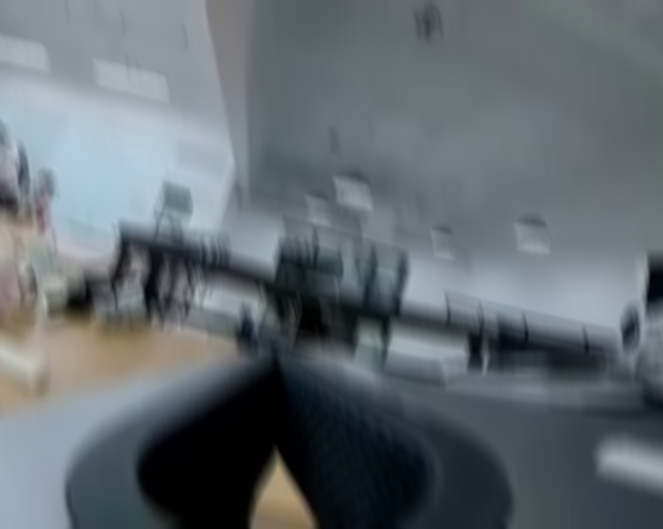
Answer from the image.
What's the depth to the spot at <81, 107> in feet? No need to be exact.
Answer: 15
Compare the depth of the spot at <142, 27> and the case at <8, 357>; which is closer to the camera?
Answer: case at <8, 357>
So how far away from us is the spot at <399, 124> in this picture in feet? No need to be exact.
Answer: 16
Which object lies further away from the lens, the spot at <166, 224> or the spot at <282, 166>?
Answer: spot at <282, 166>
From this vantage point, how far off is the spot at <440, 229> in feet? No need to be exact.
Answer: 23
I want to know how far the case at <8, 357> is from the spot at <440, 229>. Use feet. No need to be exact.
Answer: 23
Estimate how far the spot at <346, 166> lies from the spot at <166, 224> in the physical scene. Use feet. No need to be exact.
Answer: 10
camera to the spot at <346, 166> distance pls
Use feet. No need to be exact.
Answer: 20
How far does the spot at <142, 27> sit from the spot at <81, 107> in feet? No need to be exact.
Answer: 6
